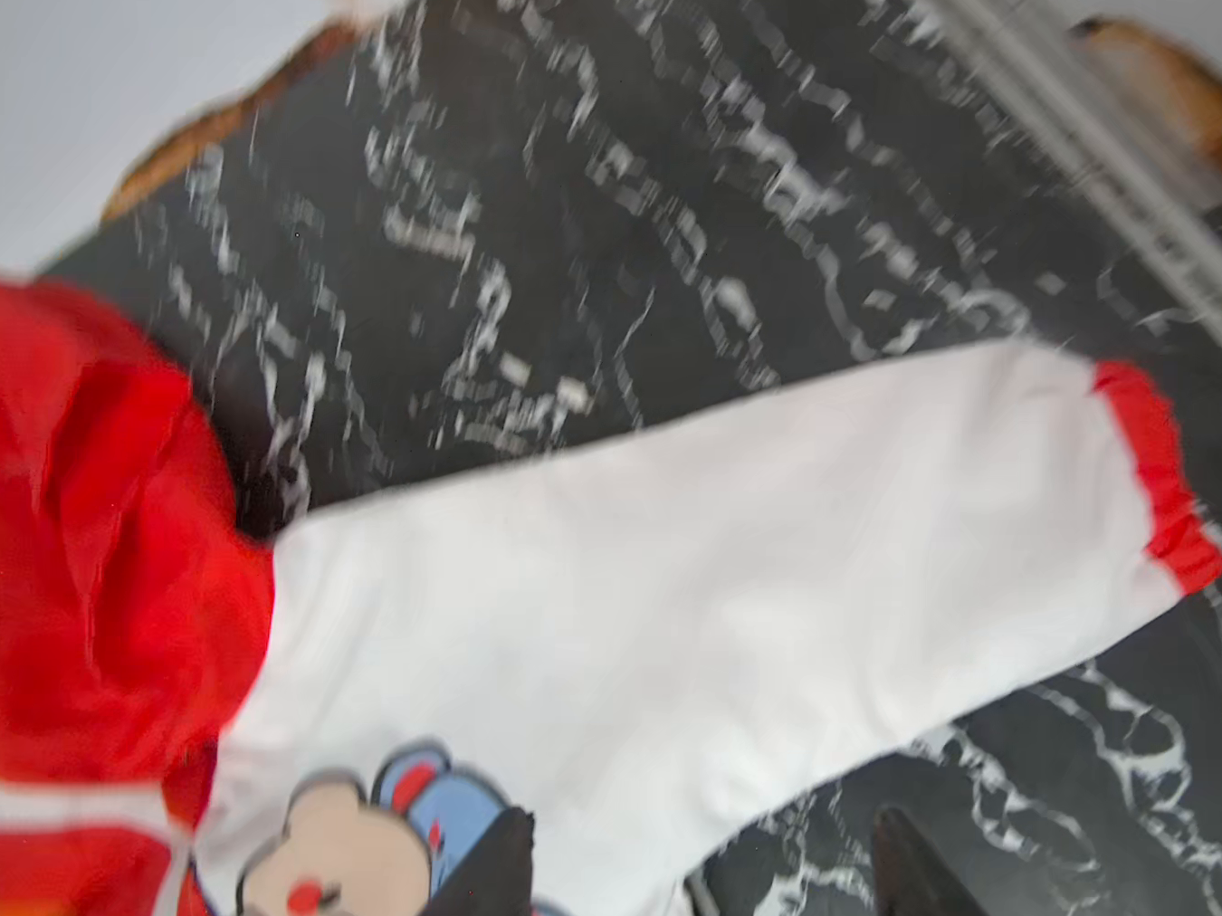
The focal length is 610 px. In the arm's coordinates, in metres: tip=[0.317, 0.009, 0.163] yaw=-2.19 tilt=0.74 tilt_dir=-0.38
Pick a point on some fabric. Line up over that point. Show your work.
Fabric: at (629, 633)
Going straight down, the gripper lands at: (785, 737)
Offset right in the picture: about -0.063 m
Offset up in the picture: about 0.035 m
Picture right, in the arm's axes = (cos(yaw), sin(yaw)) = (cos(-2.19), sin(-2.19)) = (-0.580, -0.814)
Picture up, in the arm's axes = (-sin(yaw), cos(yaw)) = (0.814, -0.580)
Move = offset right * picture right + offset up * picture up = -0.063 * (-0.580, -0.814) + 0.035 * (0.814, -0.580) = (0.065, 0.031) m
Goal = tip + move = (0.317, 0.009) + (0.065, 0.031) = (0.382, 0.040) m
Distance to move = sqrt(0.065^2 + 0.031^2) = 0.072 m
Lined up before the move (within 0.02 m)? 0.072 >= 0.02, so no
